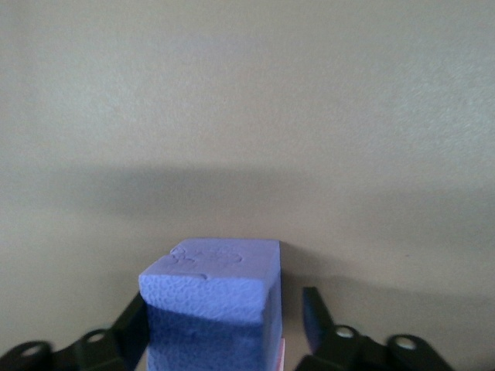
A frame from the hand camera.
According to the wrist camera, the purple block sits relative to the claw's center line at 20 mm up.
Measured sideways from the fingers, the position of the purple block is 6 mm left.
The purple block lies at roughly 124 mm from the camera.
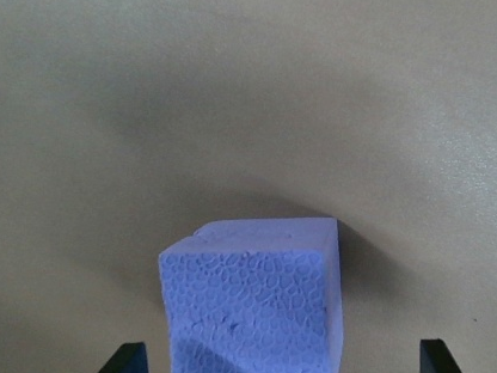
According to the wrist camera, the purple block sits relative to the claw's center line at 27 mm up.
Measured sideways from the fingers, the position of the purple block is 11 mm left.
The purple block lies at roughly 150 mm from the camera.
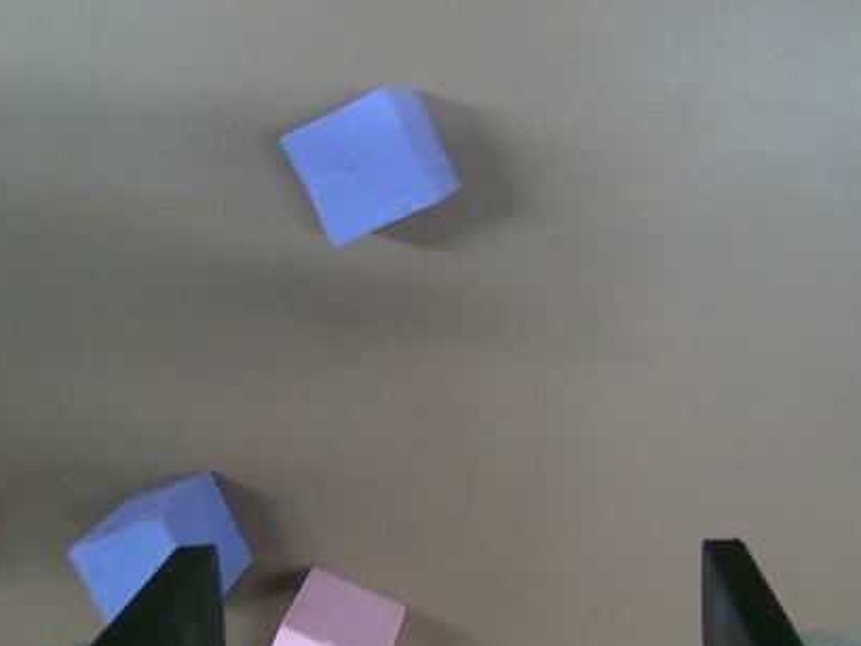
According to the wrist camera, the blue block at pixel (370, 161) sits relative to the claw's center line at 77 mm up.
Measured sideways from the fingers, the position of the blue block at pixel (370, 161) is 55 mm left.
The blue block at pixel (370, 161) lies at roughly 373 mm from the camera.
